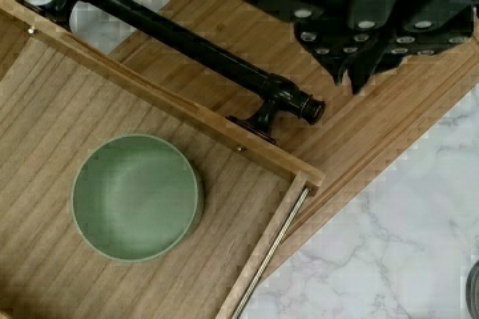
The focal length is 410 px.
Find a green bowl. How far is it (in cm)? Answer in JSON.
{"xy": [136, 196], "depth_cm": 41.5}
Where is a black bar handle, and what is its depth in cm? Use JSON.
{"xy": [201, 49], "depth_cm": 37.0}
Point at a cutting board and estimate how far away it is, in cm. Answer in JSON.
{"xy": [407, 106], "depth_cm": 43.0}
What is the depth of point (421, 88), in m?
0.433
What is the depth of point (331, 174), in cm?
42.3
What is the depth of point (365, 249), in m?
0.426
